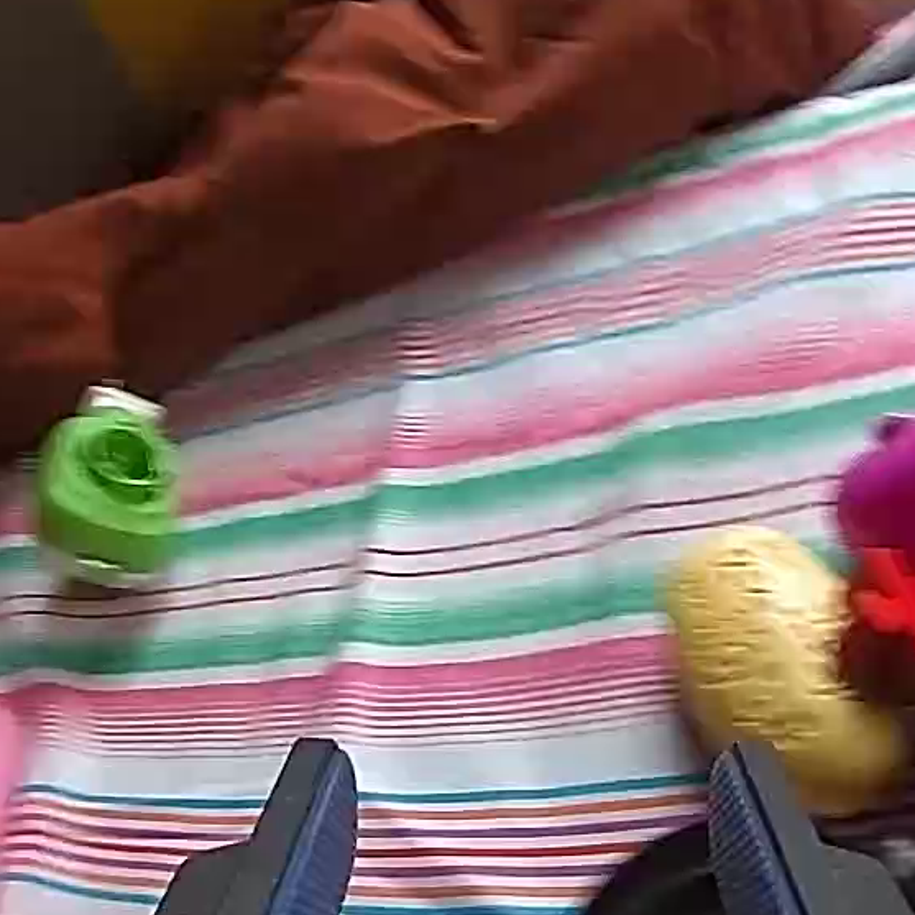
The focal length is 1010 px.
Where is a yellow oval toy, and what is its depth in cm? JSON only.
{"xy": [754, 605], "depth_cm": 21.8}
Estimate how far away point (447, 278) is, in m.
0.377
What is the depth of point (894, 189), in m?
0.309
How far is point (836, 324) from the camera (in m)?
0.289
